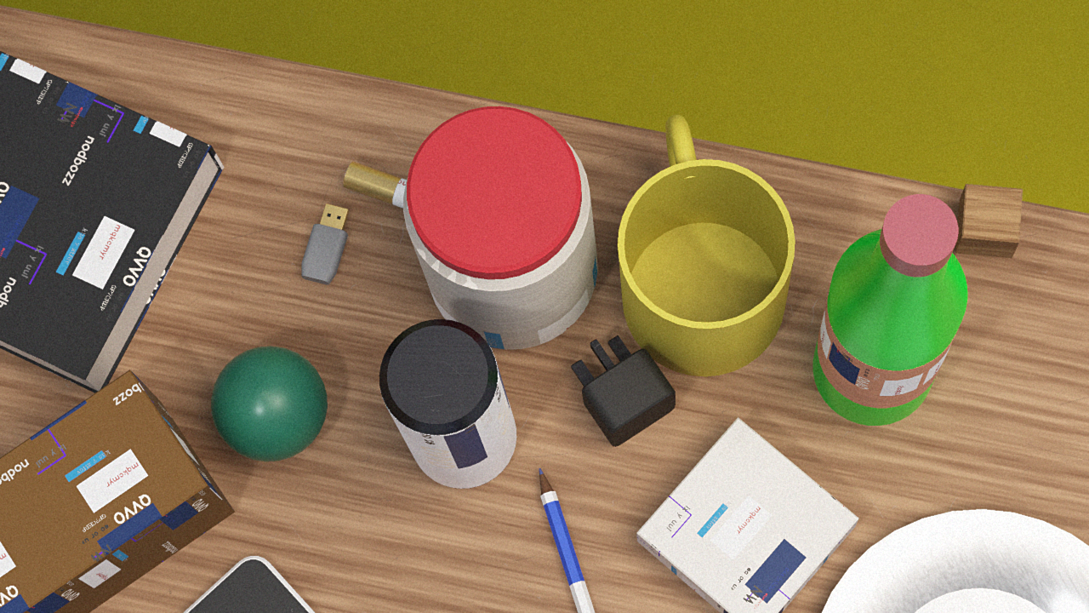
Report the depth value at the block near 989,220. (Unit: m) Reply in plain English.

I'd say 1.137 m.

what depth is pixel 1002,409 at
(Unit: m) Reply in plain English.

Roughly 1.140 m.

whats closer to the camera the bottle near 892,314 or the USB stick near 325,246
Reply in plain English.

The bottle, by the look of it.

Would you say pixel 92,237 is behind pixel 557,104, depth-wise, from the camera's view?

no

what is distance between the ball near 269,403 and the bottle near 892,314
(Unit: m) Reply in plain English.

Just about 0.307 m.

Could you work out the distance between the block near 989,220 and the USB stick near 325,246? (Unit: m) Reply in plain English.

My estimate is 0.332 m.

